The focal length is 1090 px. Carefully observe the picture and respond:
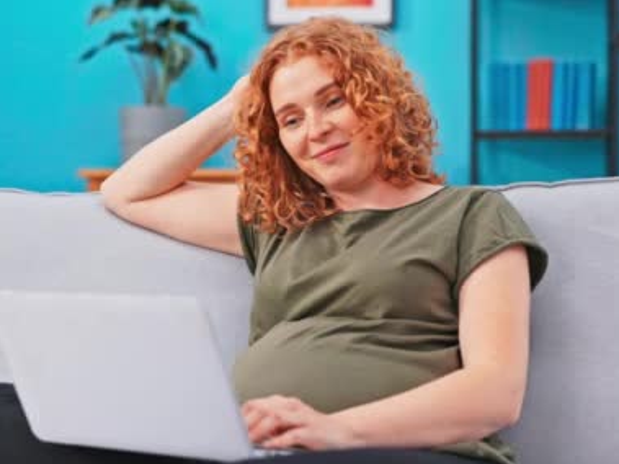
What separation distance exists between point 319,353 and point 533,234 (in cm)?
31

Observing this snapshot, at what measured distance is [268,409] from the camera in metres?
1.12

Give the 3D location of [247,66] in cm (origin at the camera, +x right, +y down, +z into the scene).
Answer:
(-22, -60, 392)

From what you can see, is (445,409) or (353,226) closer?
(445,409)

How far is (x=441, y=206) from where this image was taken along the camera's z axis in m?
1.40

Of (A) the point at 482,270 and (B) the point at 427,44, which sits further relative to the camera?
(B) the point at 427,44

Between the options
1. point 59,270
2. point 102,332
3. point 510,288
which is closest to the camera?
point 102,332

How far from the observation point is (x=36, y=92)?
3.98m

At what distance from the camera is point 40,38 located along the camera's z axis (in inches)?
156

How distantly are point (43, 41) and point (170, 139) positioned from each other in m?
2.54

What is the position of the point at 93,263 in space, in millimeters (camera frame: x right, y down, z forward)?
(-315, 46, 1575)

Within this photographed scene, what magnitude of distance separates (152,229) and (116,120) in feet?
8.08

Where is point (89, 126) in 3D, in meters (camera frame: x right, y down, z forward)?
(-0.81, -0.39, 3.97)

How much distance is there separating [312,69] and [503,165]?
2513 millimetres

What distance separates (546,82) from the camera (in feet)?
11.8

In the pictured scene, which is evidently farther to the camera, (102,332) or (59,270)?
(59,270)

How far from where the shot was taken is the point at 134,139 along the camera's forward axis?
3.61 m

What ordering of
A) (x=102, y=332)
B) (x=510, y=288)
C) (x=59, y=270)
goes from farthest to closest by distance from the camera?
(x=59, y=270) > (x=510, y=288) > (x=102, y=332)

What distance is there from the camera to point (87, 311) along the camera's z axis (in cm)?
100

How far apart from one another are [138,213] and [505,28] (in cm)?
252

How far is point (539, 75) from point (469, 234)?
2388 millimetres

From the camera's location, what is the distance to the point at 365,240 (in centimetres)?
140

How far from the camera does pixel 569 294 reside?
4.76 ft
